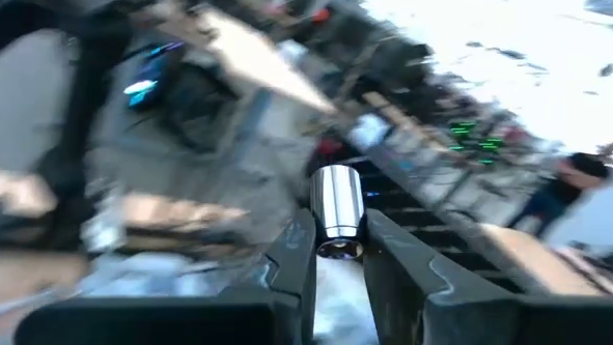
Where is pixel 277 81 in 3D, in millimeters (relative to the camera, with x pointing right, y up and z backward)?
(-177, 551, -2042)

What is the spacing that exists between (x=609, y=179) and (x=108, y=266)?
10.840ft

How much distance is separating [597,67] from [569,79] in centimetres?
20.4

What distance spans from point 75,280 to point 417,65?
3.513 m

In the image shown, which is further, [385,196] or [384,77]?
[384,77]

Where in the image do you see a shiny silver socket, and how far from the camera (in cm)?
(337, 206), 10.2 cm

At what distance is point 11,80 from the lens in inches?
83.51

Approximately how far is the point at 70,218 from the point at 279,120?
3.249 metres

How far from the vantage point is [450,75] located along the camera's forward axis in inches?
131.74

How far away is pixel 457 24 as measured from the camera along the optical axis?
131.20 inches

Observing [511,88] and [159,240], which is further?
[511,88]

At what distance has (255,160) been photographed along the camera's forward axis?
269.6 centimetres

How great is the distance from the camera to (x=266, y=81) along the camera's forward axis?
193.3 centimetres

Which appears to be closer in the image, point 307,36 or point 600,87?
point 600,87

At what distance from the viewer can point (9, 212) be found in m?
0.517

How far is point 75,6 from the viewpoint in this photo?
350 mm

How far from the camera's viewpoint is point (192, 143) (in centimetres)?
231.8

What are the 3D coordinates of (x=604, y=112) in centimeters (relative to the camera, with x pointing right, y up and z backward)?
(259.1, 52.4, -299.2)
